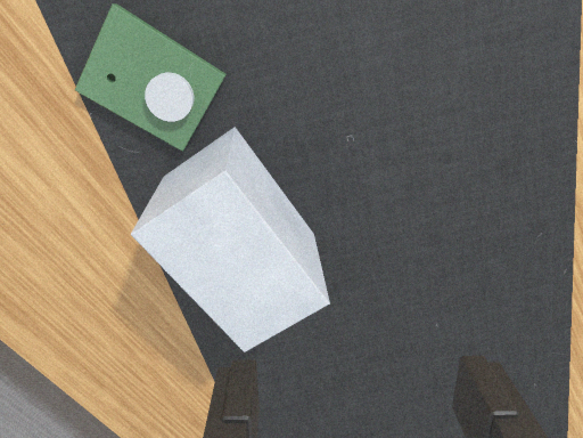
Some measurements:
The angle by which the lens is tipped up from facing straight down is 26°.
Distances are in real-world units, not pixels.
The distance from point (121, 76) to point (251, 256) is 12.4 centimeters.
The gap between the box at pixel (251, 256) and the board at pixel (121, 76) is 0.7 centimeters.
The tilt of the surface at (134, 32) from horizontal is 0°.
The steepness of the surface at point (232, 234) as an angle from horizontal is 0°.
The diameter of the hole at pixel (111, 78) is 0.5 centimeters.
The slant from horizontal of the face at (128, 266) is 0°.
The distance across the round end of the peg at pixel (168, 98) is 2.6 centimeters.
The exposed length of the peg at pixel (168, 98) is 0.6 centimeters.
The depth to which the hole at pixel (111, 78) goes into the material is 0.6 centimeters.
